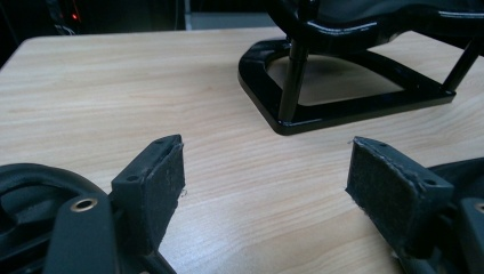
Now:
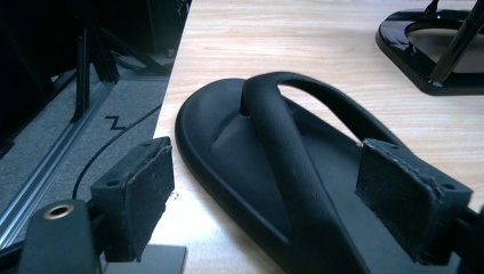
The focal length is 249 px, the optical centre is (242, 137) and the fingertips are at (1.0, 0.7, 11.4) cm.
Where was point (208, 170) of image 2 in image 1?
out of view
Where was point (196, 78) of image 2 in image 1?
out of view
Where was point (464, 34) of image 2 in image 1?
[292, 72]
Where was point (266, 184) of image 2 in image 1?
out of view
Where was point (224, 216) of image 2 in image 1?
out of view
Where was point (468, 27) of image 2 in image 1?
[294, 65]
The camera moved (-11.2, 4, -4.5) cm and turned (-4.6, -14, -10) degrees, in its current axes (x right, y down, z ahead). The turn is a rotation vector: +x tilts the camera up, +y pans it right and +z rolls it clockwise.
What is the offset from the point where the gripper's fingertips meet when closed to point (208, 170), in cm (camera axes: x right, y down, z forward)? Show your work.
In image 1: out of view, so can't triangulate
Depth ≈ 18.4 cm
Right of the camera = (x − centre x) × depth / focal length = (208 − 242) × 18.4 / 249 = -2.5 cm
Down from the camera = (y − centre y) × depth / focal length = (170 − 137) × 18.4 / 249 = 2.4 cm
From the fingertips = (right, down, depth) − fingertips = (-2.5, 2.4, 18.4) − (1.0, 0.7, 11.4) = (-3.5, 1.7, 7.0) cm
If I closed now, would that point be between the fingertips? no
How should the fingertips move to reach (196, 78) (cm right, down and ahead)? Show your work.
In image 1: out of view, so can't triangulate
Depth ≈ 29.7 cm
Right of the camera = (x − centre x) × depth / focal length = (196 − 242) × 29.7 / 249 = -5.5 cm
Down from the camera = (y − centre y) × depth / focal length = (78 − 137) × 29.7 / 249 = -7.0 cm
From the fingertips = (right, down, depth) − fingertips = (-5.5, -7.0, 29.7) − (1.0, 0.7, 11.4) = (-6.5, -7.7, 18.3) cm
If I closed now, would that point be between the fingertips? no
